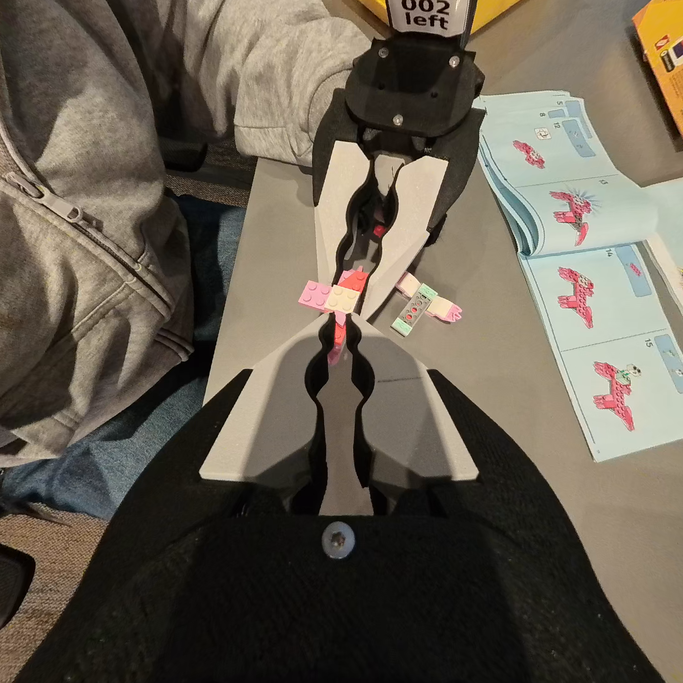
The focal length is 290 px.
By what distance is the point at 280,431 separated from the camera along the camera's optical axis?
7.5 cm

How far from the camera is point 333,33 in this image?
22.5cm

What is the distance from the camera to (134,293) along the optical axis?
0.693ft

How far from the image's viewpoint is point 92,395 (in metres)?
0.226

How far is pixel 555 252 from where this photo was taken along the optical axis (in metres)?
0.271

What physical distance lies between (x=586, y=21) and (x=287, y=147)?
431 millimetres

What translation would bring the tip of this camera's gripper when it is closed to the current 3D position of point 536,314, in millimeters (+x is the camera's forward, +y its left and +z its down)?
(117, -184, -12)

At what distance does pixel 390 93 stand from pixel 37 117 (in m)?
0.200

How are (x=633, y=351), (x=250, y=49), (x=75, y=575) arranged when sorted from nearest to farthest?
(x=250, y=49) < (x=633, y=351) < (x=75, y=575)

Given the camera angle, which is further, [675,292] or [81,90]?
[675,292]

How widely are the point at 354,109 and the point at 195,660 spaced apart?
8.65 inches

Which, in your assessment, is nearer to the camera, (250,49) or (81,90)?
(81,90)

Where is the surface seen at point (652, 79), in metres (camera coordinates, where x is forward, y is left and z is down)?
(0.349, -0.379, -0.319)

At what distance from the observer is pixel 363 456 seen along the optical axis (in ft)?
0.244

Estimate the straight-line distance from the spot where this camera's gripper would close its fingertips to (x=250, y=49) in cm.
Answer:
25.9

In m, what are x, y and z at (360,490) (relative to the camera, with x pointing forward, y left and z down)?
(0.225, -0.015, 0.117)

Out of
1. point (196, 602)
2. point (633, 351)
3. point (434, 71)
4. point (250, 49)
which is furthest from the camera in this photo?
point (633, 351)

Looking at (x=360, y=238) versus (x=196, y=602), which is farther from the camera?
(x=360, y=238)

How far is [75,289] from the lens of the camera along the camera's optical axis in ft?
0.606

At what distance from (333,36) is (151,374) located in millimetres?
341

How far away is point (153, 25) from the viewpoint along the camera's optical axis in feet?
0.796

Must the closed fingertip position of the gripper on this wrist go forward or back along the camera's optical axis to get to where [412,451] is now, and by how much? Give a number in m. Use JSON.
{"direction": "back", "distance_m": 0.083}

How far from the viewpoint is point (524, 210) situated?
0.269 metres

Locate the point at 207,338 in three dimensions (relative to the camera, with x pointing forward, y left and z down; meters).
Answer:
(0.413, 0.192, -0.004)

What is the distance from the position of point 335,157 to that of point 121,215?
15.1 centimetres

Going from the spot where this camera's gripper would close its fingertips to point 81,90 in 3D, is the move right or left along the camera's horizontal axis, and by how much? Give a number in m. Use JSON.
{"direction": "left", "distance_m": 0.162}

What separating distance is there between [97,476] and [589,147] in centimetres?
63.1
